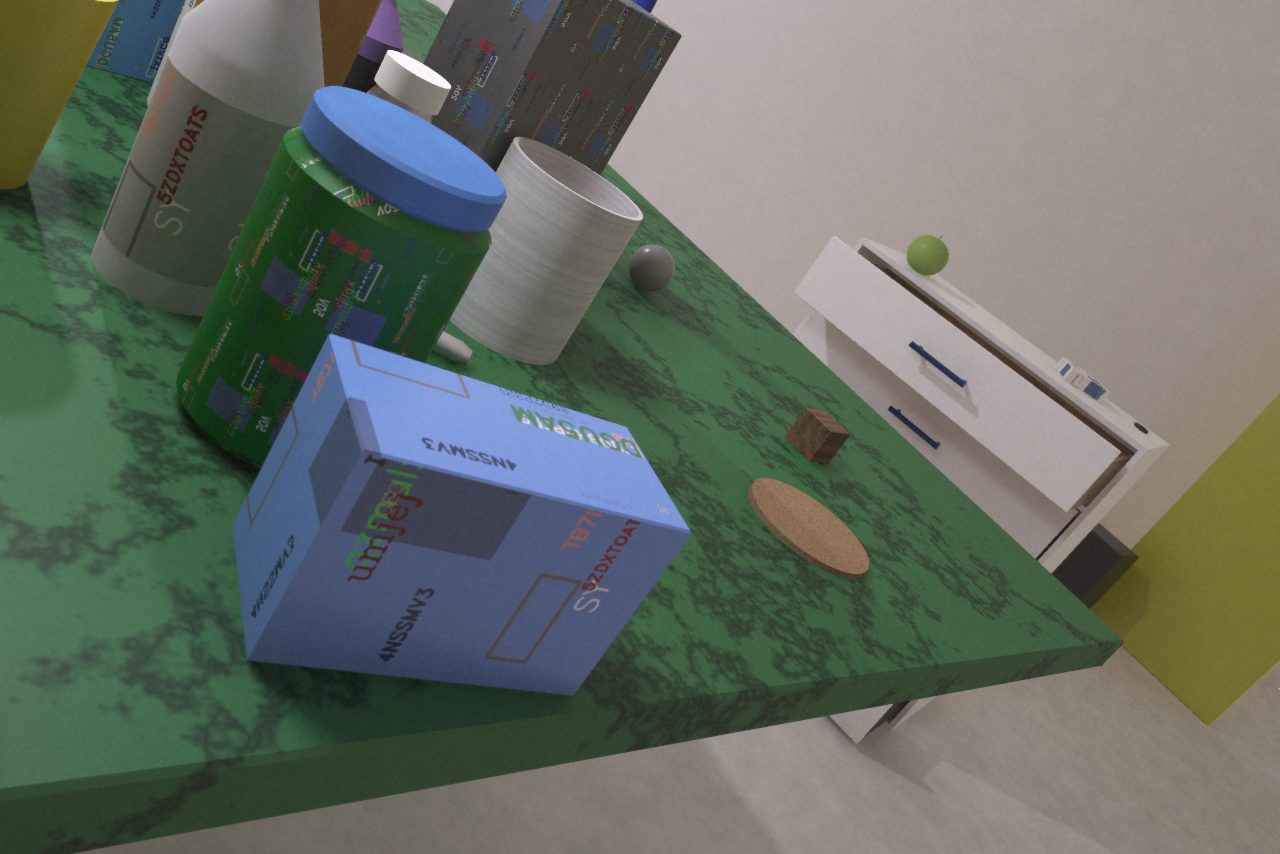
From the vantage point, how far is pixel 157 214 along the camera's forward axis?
0.41m

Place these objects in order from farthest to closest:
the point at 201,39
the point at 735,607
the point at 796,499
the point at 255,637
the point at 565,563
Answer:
1. the point at 796,499
2. the point at 735,607
3. the point at 201,39
4. the point at 565,563
5. the point at 255,637

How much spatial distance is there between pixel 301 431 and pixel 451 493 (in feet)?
0.19

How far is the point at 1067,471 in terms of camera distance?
1.63 m

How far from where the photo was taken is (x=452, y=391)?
1.056 feet

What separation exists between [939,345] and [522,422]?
1522mm

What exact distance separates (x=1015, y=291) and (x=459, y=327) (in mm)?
2875

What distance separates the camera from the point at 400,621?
12.13 inches

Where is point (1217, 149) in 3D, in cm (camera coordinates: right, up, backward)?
(170.8, 82.1, -296.8)

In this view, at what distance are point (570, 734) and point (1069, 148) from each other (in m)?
3.02

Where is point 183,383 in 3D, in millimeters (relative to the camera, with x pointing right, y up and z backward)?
(-168, 16, -370)

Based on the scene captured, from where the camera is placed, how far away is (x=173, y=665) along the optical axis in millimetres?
279

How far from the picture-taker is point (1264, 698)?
371.8 centimetres

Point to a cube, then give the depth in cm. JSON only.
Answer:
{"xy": [817, 435], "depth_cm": 73.3}

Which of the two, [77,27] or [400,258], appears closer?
[400,258]

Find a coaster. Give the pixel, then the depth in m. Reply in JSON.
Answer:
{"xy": [808, 528], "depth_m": 0.615}

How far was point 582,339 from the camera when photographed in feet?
2.24

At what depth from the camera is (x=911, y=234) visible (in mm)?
3026
